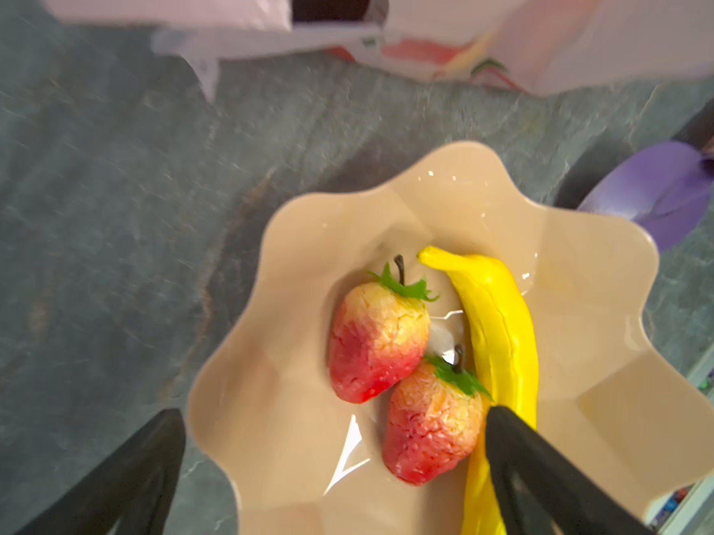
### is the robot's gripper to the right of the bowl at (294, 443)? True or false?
True.

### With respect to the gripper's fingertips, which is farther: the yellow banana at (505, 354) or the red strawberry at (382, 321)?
The yellow banana.

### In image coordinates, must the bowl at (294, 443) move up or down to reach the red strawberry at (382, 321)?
Up.

